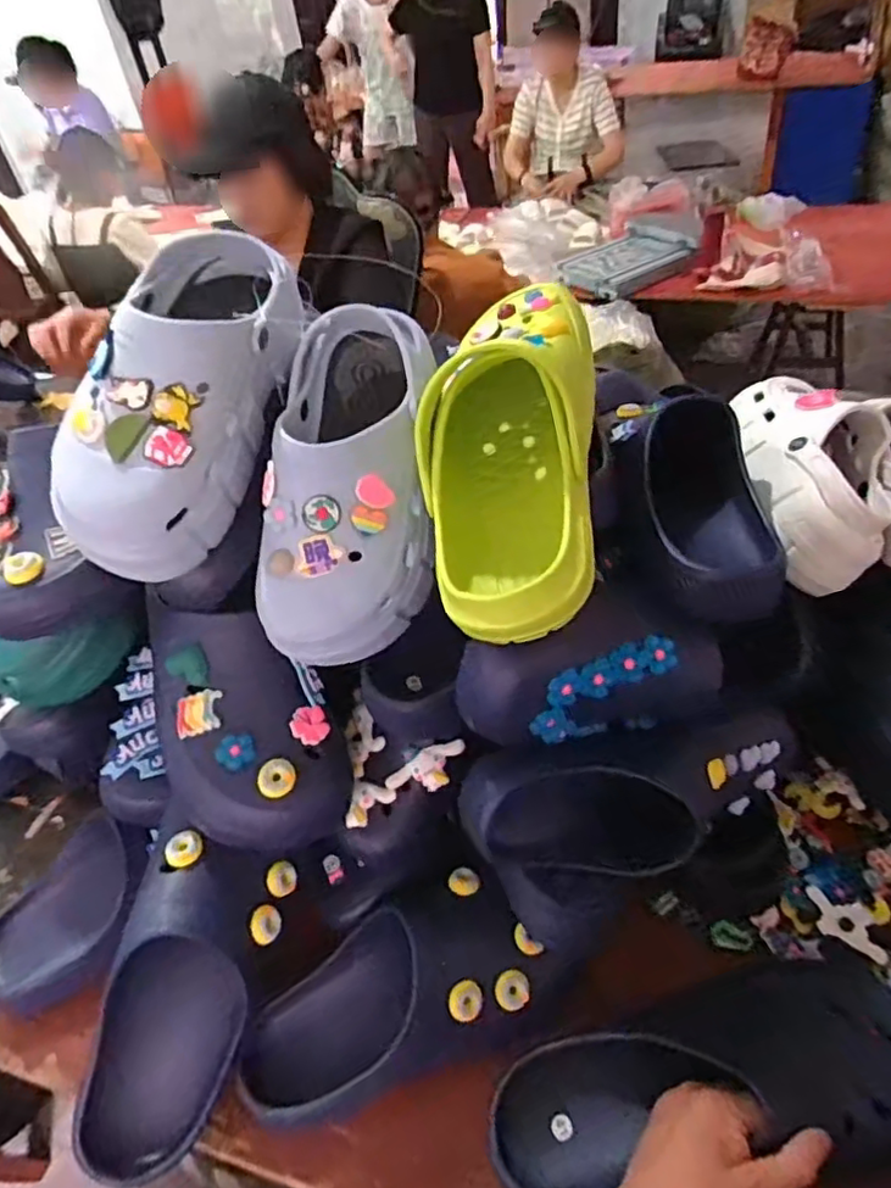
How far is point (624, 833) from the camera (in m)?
0.466
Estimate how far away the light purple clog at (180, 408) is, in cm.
46.6
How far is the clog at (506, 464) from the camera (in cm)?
45.9
